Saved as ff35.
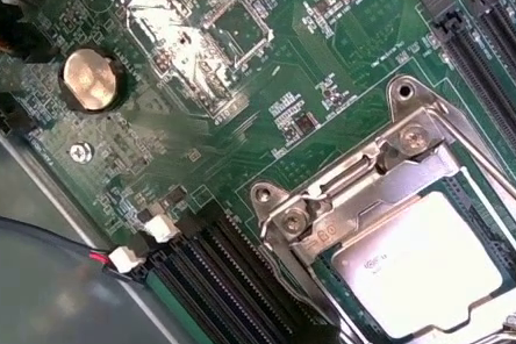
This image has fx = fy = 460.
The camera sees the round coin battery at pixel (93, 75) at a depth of 15.2 centimeters.
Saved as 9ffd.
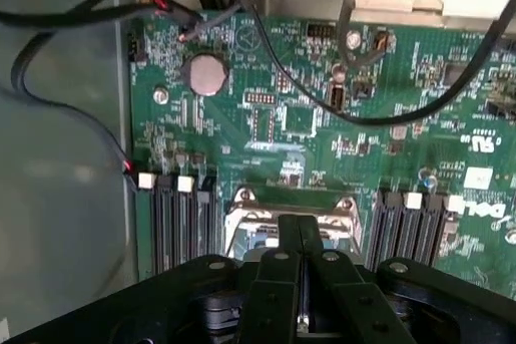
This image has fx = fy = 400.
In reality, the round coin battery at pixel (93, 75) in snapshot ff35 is 2.1 centimeters wide.
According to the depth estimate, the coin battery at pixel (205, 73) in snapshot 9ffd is 19.6 centimeters from the camera.
